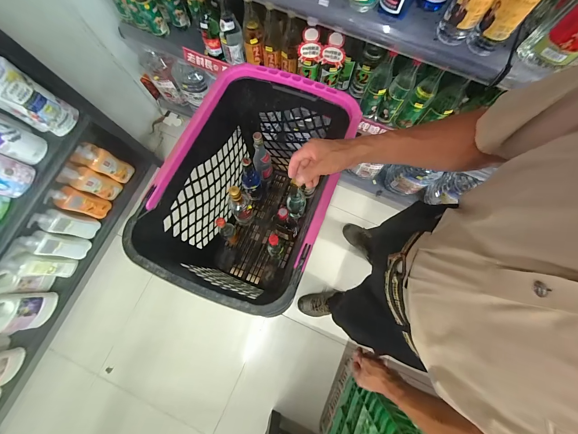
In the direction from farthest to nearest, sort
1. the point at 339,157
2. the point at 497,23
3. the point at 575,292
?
the point at 497,23
the point at 339,157
the point at 575,292

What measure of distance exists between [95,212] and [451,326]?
1332 millimetres

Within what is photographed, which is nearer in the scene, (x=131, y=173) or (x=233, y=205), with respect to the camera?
(x=233, y=205)

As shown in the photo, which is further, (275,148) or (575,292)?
(275,148)

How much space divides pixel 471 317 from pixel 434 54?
570 mm

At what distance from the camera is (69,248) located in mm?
1056

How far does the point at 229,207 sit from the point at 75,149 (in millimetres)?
604

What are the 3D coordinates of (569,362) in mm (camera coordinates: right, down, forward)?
(181, 94, 163)

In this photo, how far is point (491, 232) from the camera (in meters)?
0.24

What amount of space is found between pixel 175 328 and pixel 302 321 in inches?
25.47

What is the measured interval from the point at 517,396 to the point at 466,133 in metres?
0.33

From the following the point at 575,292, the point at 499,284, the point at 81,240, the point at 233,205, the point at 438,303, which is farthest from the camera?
the point at 81,240

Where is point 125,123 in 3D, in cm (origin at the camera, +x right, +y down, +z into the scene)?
(-82.1, -46.8, 127.0)

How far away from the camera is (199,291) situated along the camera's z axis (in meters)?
0.49

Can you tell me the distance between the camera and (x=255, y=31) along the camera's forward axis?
31.93 inches

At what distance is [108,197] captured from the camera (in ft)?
3.75

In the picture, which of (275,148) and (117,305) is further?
(117,305)

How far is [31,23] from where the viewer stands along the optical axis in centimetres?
82.1

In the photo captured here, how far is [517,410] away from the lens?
0.656ft

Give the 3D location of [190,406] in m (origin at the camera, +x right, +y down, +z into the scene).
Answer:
(-0.462, 0.889, 1.186)

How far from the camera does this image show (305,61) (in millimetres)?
739

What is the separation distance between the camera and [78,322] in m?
1.10

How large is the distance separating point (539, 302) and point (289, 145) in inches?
30.76
